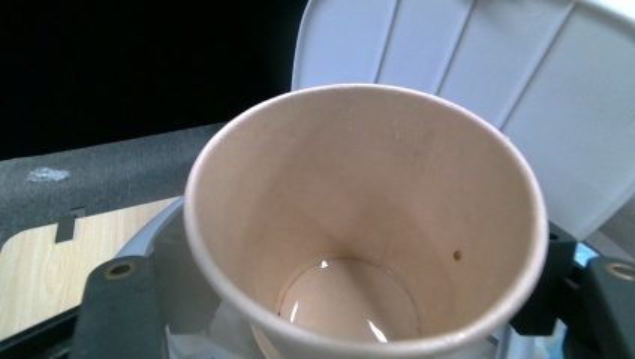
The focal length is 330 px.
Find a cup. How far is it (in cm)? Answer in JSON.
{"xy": [360, 225], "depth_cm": 13.9}
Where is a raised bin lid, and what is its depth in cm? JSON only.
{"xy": [465, 68], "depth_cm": 14.6}
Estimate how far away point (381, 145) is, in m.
0.105
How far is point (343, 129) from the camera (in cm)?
10.2
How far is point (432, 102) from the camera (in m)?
0.088
